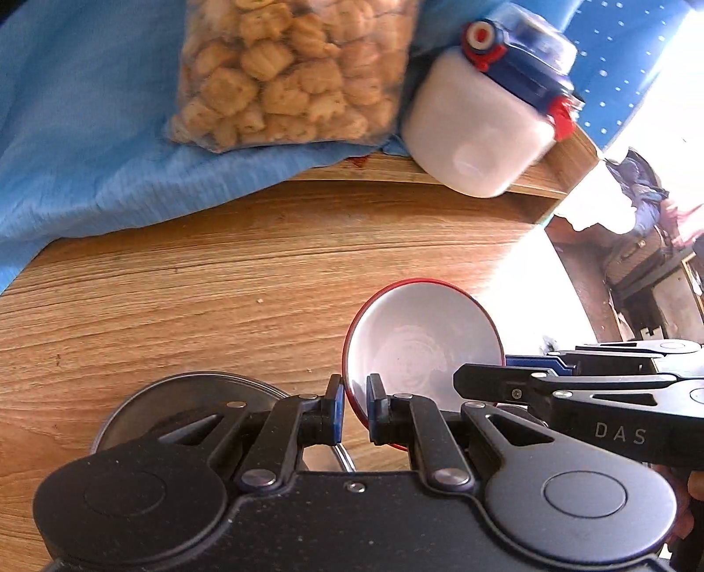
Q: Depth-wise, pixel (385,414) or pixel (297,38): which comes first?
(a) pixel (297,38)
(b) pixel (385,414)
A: (b)
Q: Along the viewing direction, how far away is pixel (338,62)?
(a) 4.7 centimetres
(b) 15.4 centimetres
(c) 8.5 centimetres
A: (b)
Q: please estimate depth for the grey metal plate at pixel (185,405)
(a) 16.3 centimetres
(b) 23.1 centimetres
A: (a)
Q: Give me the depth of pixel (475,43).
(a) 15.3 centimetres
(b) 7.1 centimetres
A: (a)
